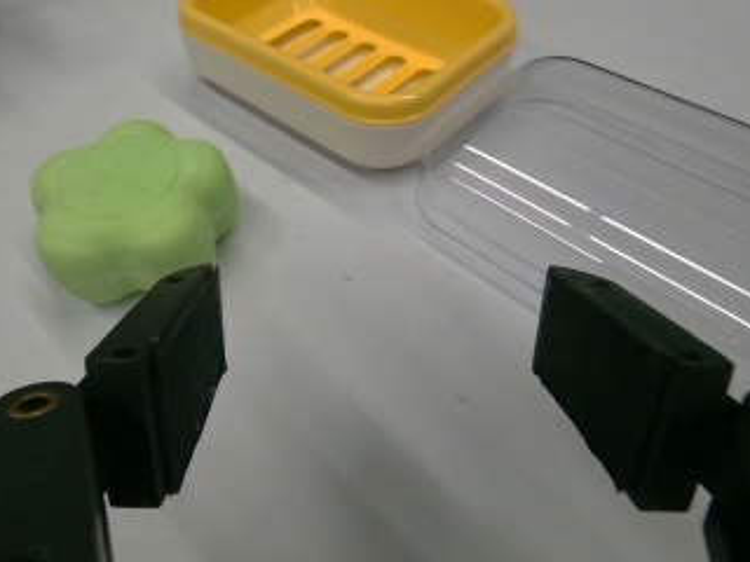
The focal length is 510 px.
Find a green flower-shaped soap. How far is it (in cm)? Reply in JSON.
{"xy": [134, 193], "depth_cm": 15.3}
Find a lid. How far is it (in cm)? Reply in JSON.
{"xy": [601, 181], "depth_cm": 19.5}
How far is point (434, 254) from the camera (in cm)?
17.9
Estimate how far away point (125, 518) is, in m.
0.133
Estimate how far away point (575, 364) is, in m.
0.088
